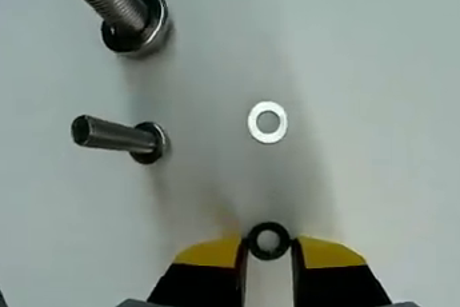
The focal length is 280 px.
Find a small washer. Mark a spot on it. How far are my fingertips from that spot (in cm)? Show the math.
Where the fingertips would meet: at (281, 231), depth ≈ 12.8 cm
Small washer: at (263, 108), depth ≈ 13.3 cm
Ahead = object depth - fingertip depth = 13.3 - 12.8 = 0.5 cm
Right of the fingertips ≈ -0.9 cm
Down from the fingertips ≈ -5.9 cm
Straight-line distance = √(ahead² + right² + down²) = √(0.5² + (-0.9)² + (-5.9)²) = 6.0 cm
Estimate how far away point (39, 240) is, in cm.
12.4
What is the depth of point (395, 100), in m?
0.132
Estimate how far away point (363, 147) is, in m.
0.129
